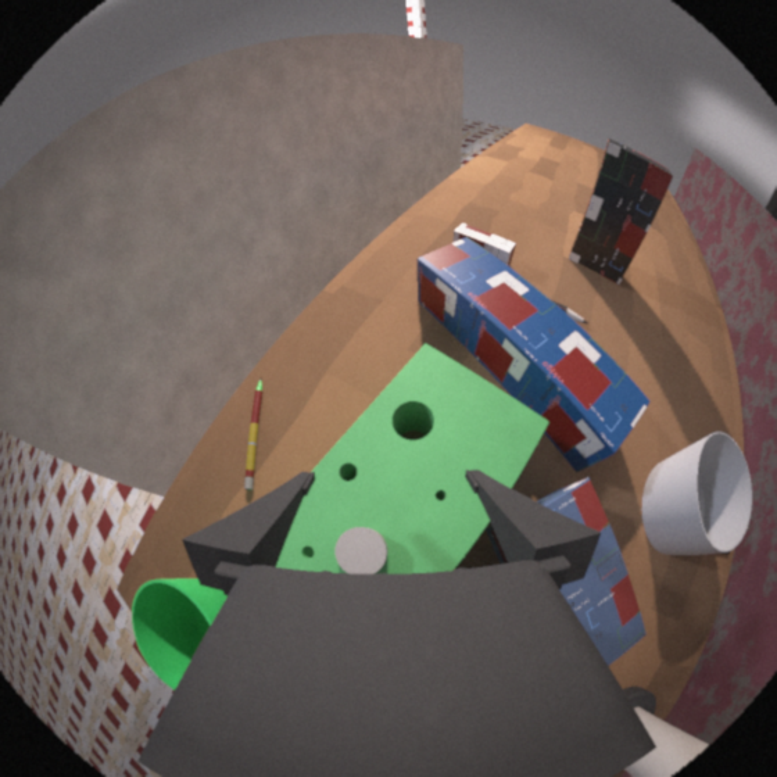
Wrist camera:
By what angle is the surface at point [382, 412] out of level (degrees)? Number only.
0
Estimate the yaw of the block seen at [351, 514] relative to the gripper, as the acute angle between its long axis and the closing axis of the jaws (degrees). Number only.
50
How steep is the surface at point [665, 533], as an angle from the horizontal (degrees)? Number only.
88
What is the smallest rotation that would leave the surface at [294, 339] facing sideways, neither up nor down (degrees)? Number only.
90
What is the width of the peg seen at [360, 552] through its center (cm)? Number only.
3.0
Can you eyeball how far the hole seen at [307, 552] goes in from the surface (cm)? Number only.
0.6
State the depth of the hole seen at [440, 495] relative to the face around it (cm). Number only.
1.1
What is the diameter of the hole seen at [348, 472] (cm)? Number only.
1.2
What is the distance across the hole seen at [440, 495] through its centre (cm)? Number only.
0.7
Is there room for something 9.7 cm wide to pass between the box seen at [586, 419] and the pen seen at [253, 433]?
Yes
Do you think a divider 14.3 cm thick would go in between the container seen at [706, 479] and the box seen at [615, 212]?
Yes
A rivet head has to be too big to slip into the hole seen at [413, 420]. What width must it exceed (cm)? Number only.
2.9
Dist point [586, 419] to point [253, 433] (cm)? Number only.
28.6
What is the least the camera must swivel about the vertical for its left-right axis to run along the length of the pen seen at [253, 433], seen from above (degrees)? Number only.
86
